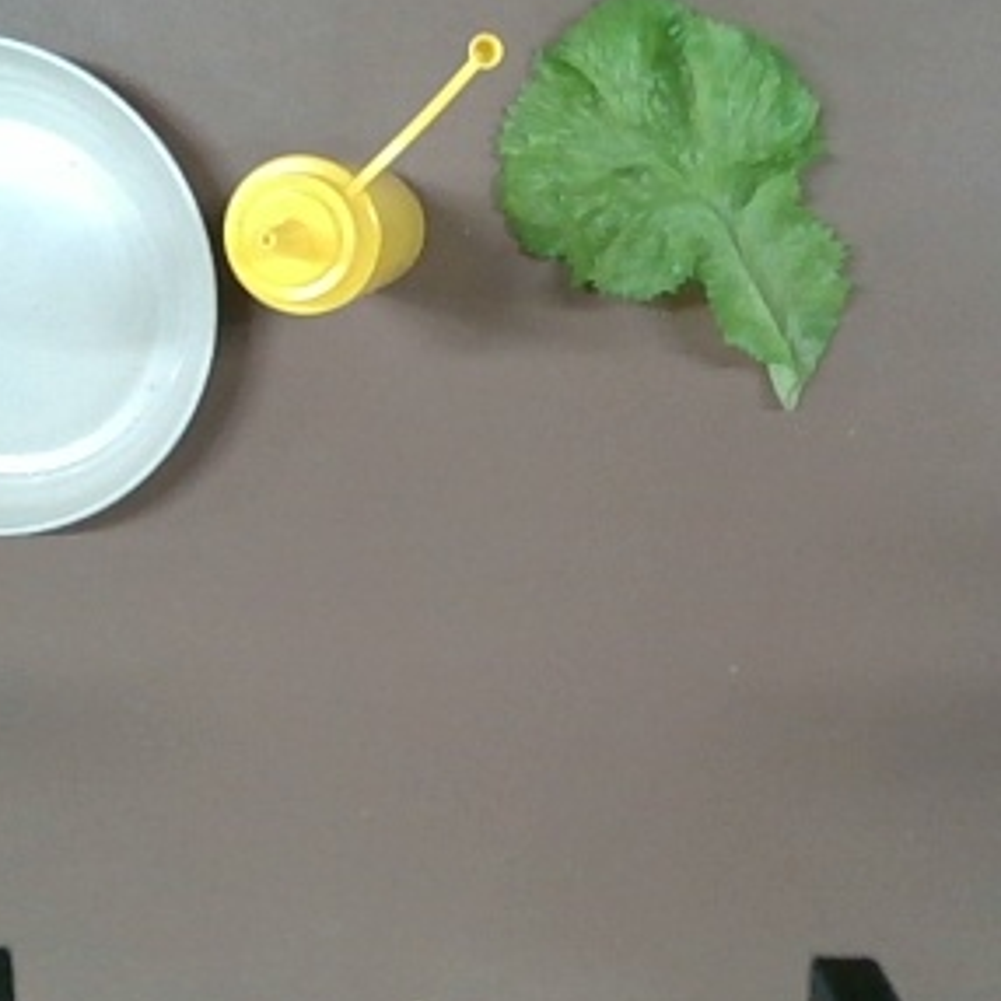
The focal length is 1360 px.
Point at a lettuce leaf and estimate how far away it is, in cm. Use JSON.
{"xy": [663, 131], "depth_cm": 51.5}
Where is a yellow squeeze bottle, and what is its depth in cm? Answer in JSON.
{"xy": [320, 236], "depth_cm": 39.6}
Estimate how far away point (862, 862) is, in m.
0.587
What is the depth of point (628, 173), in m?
0.521
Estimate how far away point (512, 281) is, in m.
0.546
